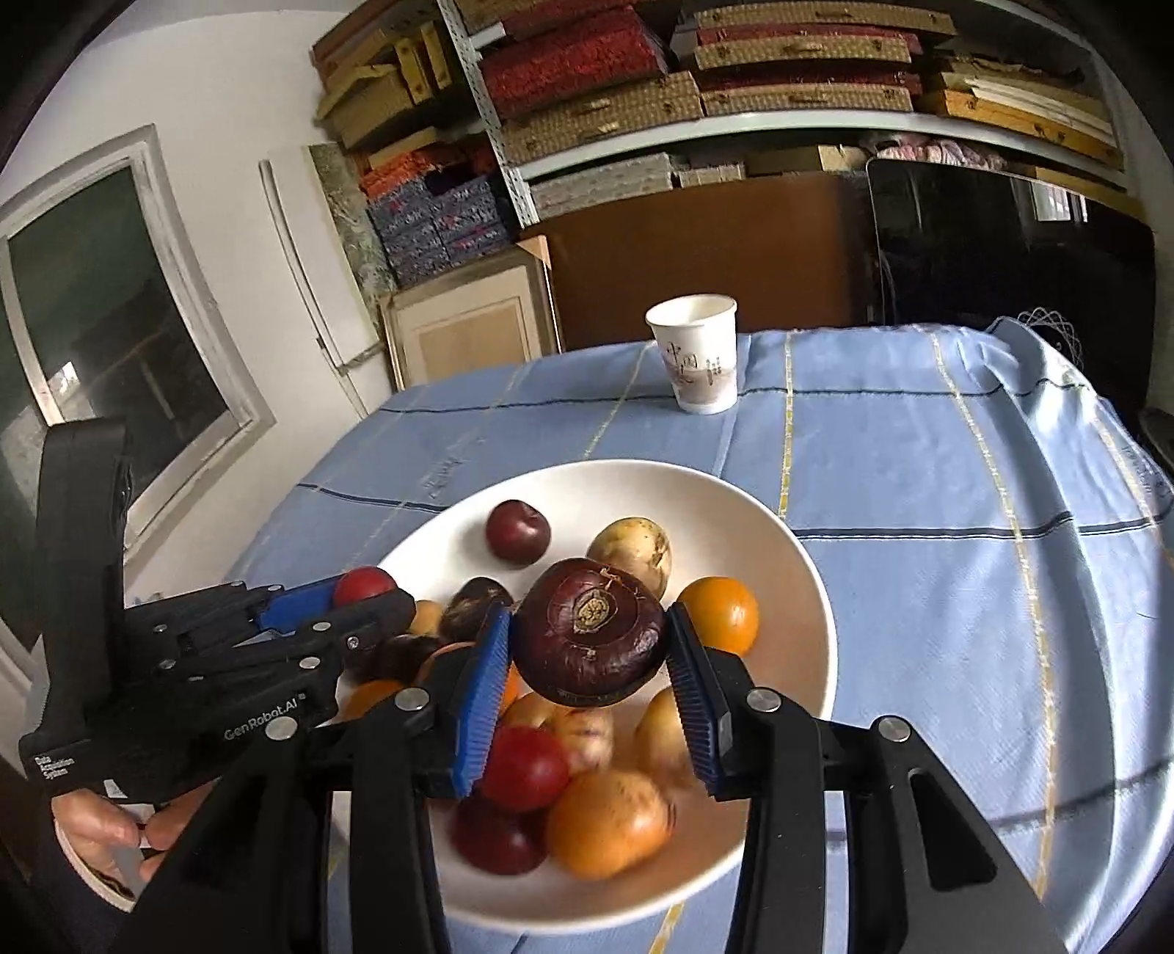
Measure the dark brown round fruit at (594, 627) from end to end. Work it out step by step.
Actual size ≈ 4.0 cm
Edge pixels: (546, 697), (631, 575)
Size in the image = √((631 − 546)² + (697 − 575)²) = 149 px
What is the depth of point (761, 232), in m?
0.902
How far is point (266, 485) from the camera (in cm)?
110.9
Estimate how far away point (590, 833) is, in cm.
10.9
